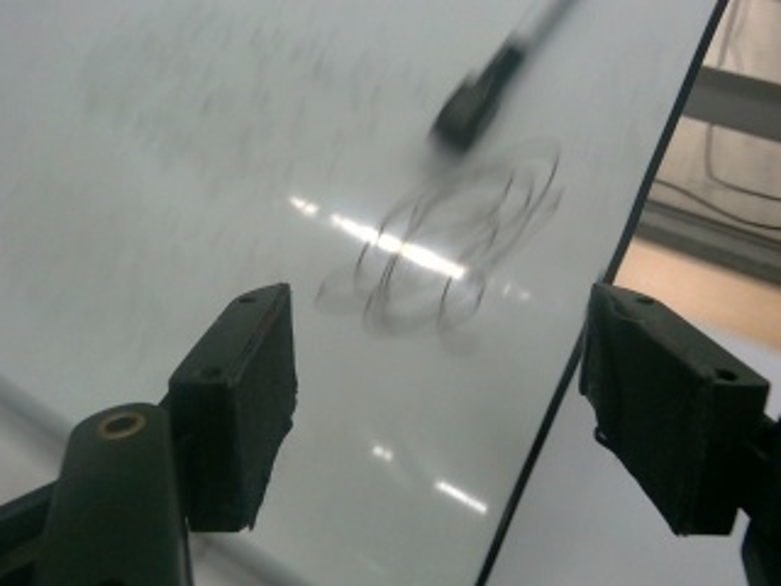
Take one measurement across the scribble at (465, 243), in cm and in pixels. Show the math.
Physical size ≈ 9.6 cm
Edge pixels: (319, 301), (555, 209)
Size in the image = √((555 − 319)² + (301 − 209)²) = 253 px
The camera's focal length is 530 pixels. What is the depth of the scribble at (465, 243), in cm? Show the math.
Distance from the camera = focal length × physical size ÷ size in the image = 530 × 9.6 ÷ 253 = 20.1 cm
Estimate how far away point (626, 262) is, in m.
0.421
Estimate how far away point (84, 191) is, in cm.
25.6
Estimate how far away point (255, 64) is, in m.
0.239
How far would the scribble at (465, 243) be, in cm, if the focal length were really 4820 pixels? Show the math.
Distance from the camera = focal length × physical size ÷ size in the image = 4820 × 9.6 ÷ 253 = 182.9 cm
